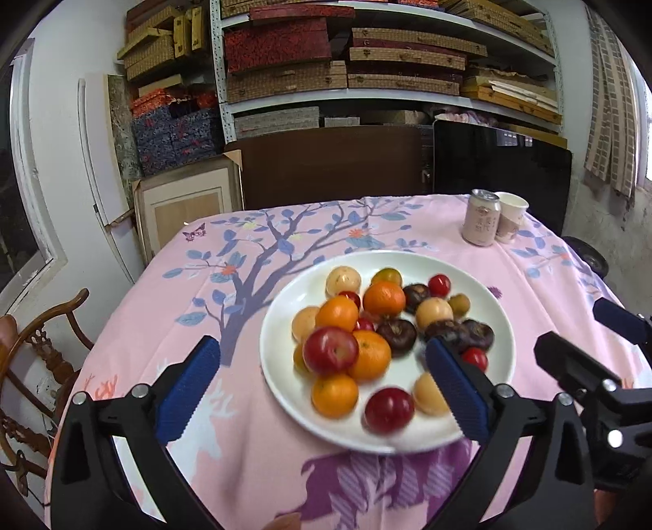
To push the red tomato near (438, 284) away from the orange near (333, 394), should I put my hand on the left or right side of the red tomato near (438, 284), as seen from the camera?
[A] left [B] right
[A]
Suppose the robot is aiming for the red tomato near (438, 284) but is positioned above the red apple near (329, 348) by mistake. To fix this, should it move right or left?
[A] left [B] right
[B]
